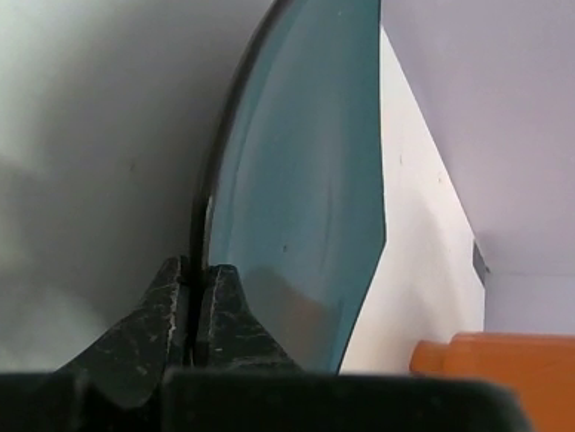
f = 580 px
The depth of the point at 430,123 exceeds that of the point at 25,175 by 15.7 inches.
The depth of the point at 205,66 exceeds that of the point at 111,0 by 1.7 inches.
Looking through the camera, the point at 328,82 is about 8.5 inches away.
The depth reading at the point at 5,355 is 5.1 inches.
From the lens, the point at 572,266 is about 32.2 inches away.
